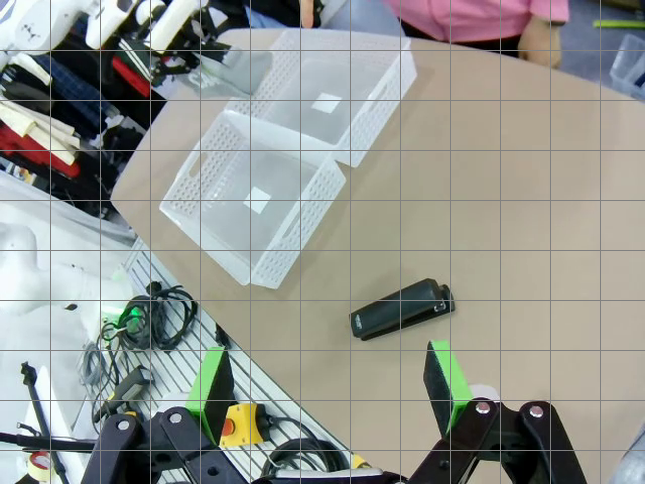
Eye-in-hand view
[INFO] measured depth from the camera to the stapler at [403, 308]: 15.0 in
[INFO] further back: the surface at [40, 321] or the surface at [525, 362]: the surface at [40, 321]
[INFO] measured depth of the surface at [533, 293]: 14.2 in
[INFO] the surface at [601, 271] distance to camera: 12.9 in
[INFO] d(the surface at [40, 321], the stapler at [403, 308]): 86.3 in
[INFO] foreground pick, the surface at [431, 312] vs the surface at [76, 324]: the surface at [431, 312]
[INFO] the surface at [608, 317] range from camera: 12.1 in
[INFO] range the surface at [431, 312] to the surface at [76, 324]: 89.9 in
